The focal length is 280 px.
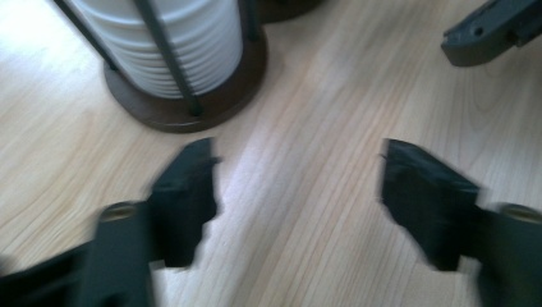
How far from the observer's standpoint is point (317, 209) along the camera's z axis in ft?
0.515

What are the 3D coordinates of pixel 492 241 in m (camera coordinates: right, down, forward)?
(0.049, 0.019, 0.061)

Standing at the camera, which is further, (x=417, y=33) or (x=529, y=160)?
(x=417, y=33)

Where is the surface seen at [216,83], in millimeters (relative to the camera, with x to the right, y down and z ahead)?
(-33, -43, 171)

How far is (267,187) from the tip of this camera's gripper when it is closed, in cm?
5.1

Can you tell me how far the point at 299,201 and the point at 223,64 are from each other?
9.1cm

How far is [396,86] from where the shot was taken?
18.7 cm

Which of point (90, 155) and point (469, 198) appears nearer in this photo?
point (469, 198)

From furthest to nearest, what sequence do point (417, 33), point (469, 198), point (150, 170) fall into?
1. point (417, 33)
2. point (150, 170)
3. point (469, 198)

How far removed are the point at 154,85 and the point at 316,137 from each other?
100 millimetres

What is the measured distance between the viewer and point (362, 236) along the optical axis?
15.2 cm

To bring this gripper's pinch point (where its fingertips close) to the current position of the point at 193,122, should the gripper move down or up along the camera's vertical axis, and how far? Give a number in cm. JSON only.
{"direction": "up", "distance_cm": 2.6}

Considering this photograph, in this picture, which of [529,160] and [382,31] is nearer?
[529,160]

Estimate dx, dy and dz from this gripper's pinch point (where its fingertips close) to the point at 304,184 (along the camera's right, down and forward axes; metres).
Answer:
(0.010, 0.011, 0.049)

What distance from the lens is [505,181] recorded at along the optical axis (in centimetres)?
16.3

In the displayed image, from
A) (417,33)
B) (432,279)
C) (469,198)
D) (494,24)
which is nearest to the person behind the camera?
(469,198)

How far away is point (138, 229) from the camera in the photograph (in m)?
0.063

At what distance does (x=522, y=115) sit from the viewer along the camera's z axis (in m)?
0.179

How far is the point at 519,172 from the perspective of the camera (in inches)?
6.48

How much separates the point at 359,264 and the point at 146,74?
15.2 cm

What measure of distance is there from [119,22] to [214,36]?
0.143ft

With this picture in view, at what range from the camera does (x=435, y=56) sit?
0.196 m

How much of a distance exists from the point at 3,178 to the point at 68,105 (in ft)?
0.183

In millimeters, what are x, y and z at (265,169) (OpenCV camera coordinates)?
(-3, 9, 166)

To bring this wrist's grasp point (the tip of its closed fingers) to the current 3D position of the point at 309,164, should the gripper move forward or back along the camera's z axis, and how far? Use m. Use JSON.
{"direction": "forward", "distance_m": 0.053}

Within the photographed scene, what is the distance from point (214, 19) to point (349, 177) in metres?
0.113

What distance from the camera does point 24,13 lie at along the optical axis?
211 millimetres
